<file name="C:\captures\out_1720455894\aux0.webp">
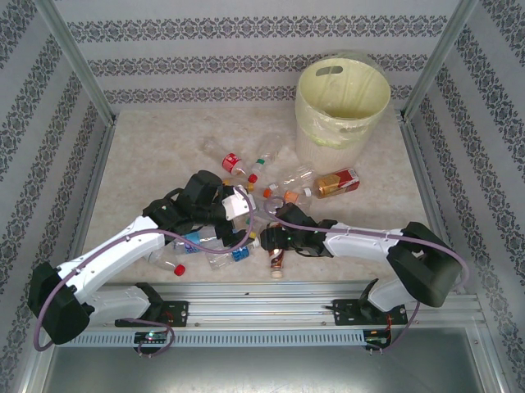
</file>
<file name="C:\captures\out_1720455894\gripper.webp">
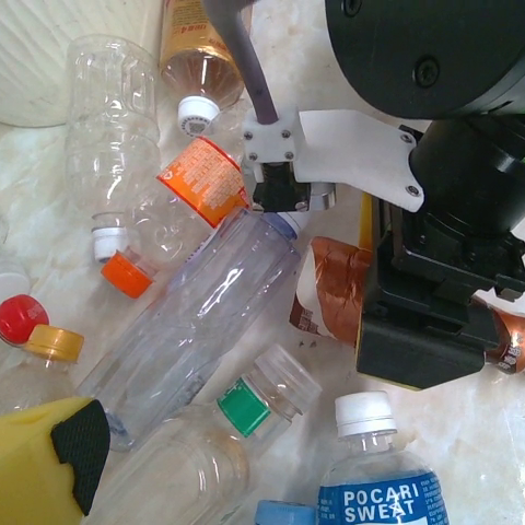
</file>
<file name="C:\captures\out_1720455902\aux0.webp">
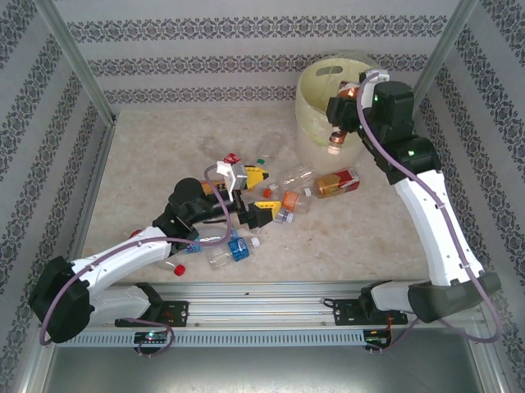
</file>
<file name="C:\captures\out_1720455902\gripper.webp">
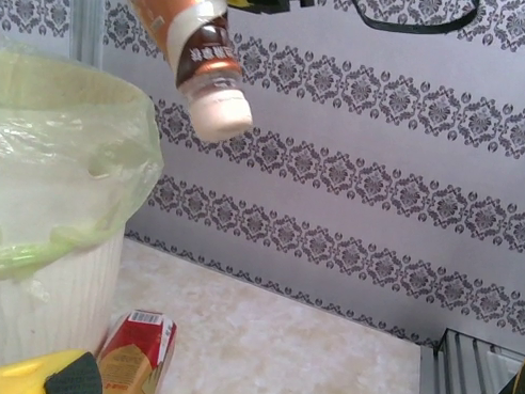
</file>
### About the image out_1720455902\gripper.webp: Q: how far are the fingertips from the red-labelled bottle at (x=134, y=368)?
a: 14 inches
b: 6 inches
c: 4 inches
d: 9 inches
a

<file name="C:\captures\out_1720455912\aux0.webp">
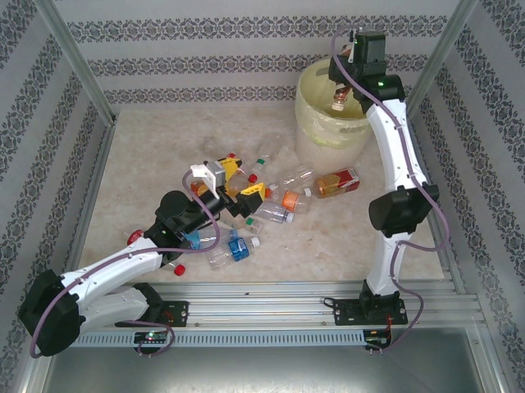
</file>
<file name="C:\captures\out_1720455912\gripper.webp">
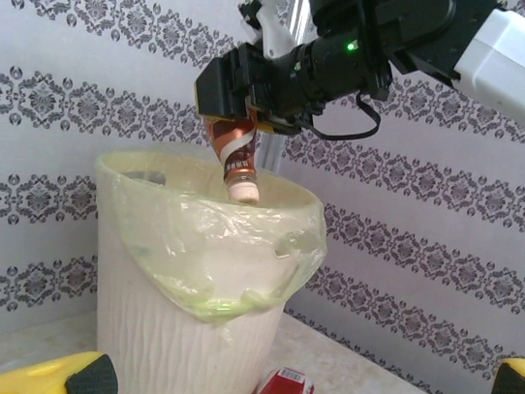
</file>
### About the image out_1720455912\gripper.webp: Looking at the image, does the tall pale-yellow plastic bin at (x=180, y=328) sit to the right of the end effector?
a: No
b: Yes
a

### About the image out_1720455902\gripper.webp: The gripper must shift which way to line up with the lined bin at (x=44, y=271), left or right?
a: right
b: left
b

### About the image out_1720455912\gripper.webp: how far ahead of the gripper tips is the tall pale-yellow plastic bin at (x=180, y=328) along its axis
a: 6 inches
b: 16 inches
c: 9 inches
c

